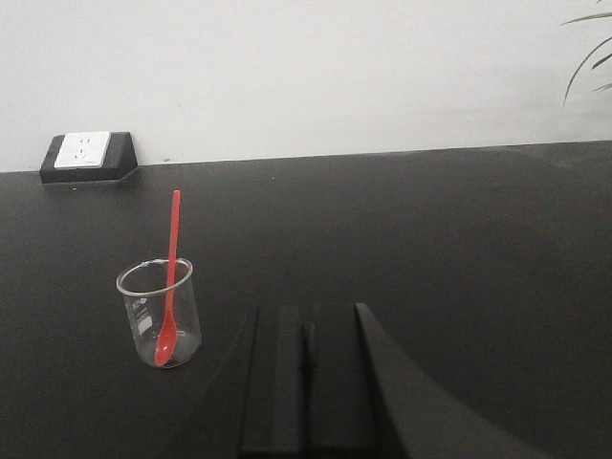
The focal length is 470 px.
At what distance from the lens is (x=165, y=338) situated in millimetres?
361

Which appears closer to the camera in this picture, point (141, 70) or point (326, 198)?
point (326, 198)

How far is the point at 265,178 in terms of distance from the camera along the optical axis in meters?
0.806

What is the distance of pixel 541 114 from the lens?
907 millimetres

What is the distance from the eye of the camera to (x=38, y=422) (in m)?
0.329

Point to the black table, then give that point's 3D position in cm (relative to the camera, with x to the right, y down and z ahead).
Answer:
[429,249], at (14.0, 4.0, 53.4)

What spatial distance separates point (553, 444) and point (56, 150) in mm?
876

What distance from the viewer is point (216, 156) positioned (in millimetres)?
926

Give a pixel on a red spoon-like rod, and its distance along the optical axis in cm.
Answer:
[171,273], 39.0 cm

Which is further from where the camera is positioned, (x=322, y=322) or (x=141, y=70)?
(x=141, y=70)

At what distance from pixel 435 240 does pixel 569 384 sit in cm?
24.2

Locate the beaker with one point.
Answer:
(159, 314)

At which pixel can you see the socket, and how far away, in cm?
(88, 157), 85.4 cm

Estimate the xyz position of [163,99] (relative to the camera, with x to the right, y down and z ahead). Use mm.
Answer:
(-263, -212, 881)

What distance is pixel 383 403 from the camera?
7.8cm

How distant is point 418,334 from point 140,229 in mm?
405

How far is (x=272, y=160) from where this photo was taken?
2.984 feet

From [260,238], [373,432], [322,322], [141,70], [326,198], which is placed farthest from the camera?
[141,70]

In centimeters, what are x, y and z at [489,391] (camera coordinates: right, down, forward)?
(12.7, 12.3, 32.9)

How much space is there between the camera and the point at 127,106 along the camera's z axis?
0.885 metres

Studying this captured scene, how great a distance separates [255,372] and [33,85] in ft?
3.135
